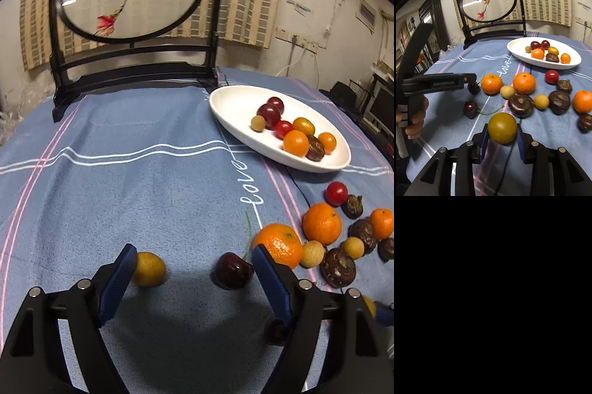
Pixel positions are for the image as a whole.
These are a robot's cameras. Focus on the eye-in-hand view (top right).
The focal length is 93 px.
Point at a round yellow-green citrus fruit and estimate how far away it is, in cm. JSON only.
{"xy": [502, 127], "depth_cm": 9.9}
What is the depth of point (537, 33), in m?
0.473
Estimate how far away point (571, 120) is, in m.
0.124
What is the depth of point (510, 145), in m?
0.119
